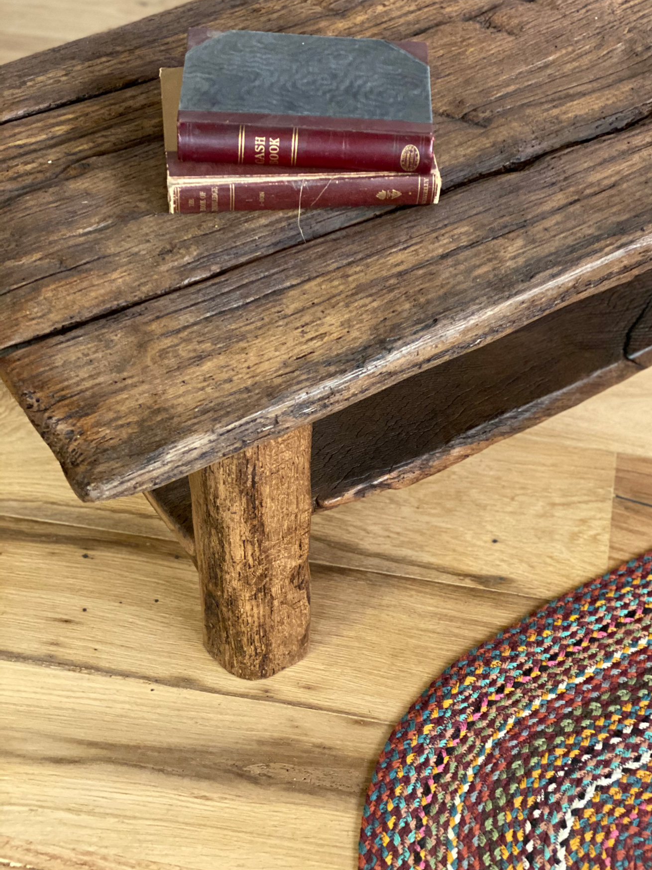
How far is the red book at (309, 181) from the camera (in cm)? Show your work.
Edge pixels: (166, 169), (435, 160)
Actual span ≈ 22.1 cm
Span in pixels = √((435 - 166)² + (169 - 160)²) = 269 px
Focal length ≈ 980 px
Distance from the camera = focal length · actual span / span in pixels = 980 · 22.1 / 269 = 80.5 cm
